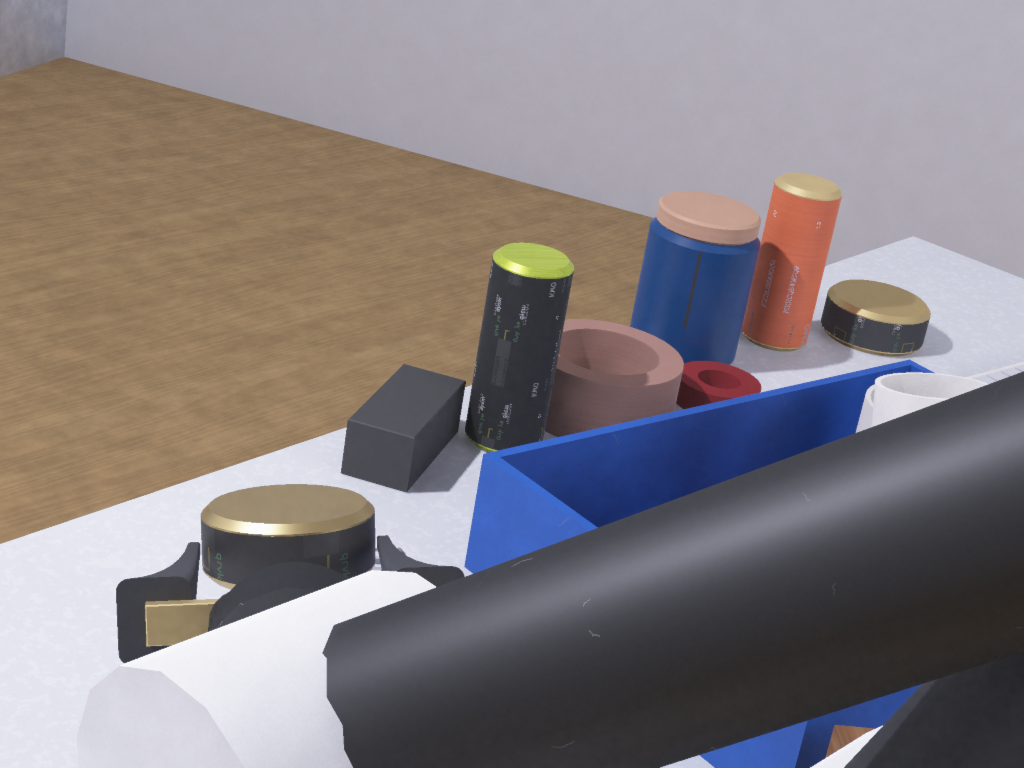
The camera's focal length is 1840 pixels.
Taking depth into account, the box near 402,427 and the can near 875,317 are 0.49 meters apart.
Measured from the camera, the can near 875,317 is 1.47 meters away.
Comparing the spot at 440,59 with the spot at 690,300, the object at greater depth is the spot at 440,59.
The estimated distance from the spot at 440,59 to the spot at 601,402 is 3.47 meters.
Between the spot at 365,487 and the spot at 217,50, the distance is 3.85 meters.
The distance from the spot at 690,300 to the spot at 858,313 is 0.18 meters.
